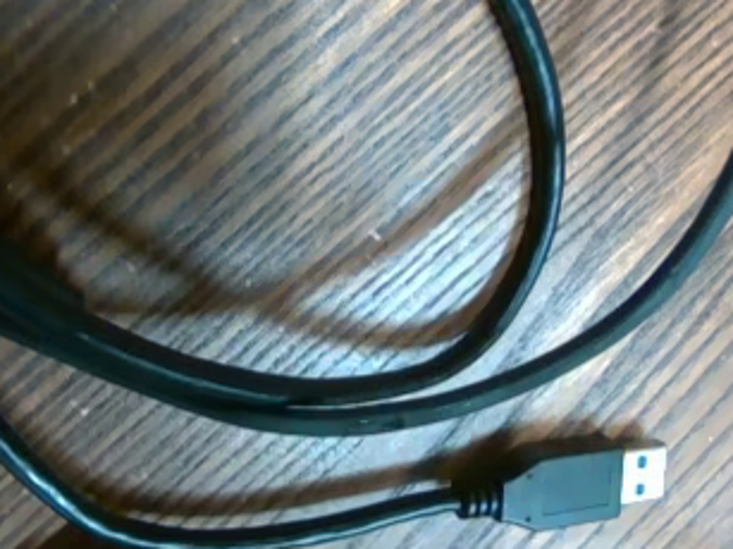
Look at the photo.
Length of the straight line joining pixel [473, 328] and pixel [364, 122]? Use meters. 0.044 meters
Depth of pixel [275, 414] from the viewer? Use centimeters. 12.0 centimeters
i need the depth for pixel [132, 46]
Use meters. 0.107 meters
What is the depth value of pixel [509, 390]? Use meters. 0.141 meters
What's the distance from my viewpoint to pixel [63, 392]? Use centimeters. 12.1 centimeters
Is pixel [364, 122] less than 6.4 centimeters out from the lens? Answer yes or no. no
